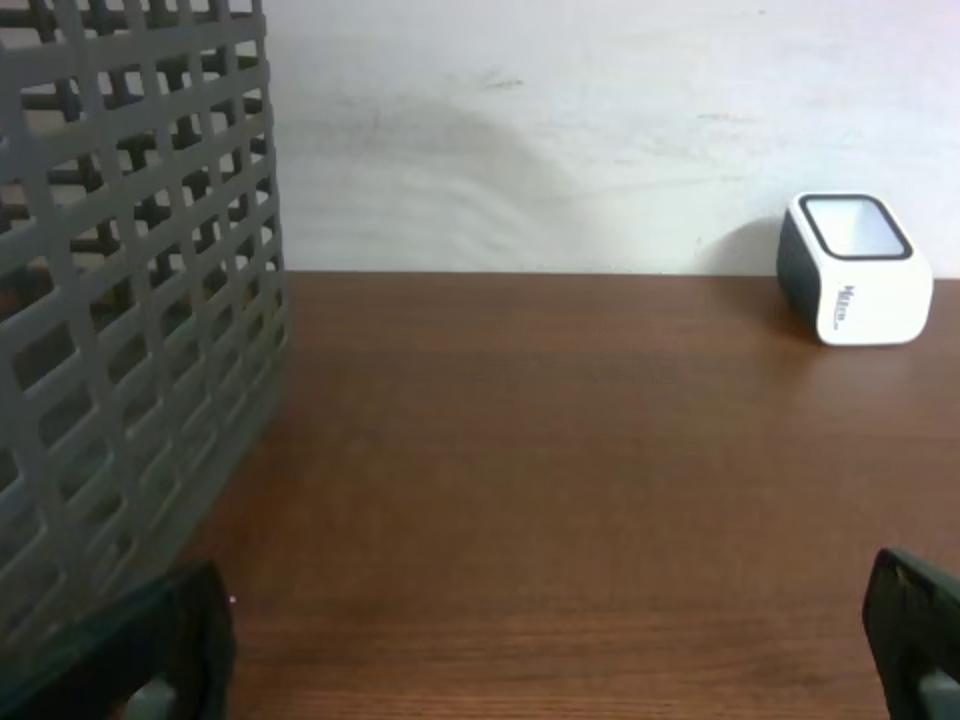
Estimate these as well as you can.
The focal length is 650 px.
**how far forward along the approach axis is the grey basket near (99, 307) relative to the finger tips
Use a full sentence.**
Measured along the approach axis, the fingertips are short of the grey basket near (99, 307) by 14.3 cm.

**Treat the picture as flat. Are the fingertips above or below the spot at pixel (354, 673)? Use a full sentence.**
In the picture, the fingertips are above the spot at pixel (354, 673).

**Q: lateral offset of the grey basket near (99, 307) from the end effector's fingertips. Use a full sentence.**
To be in line with the grey basket near (99, 307), the fingertips should slide 16.1 cm to the left.

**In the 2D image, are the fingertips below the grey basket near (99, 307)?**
Yes.

